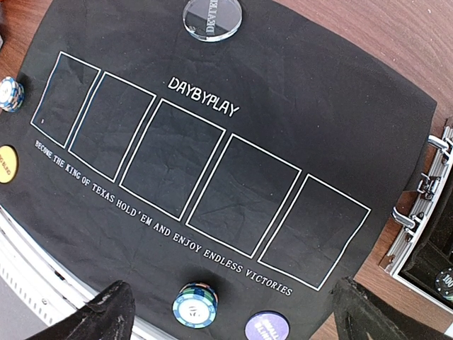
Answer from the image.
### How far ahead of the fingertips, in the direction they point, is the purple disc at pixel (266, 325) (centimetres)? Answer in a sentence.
In the gripper's forward direction, the gap from the tips to the purple disc at pixel (266, 325) measures 6.9 cm.

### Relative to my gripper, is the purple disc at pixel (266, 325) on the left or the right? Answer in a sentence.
Relative to the gripper, the purple disc at pixel (266, 325) is on the right.

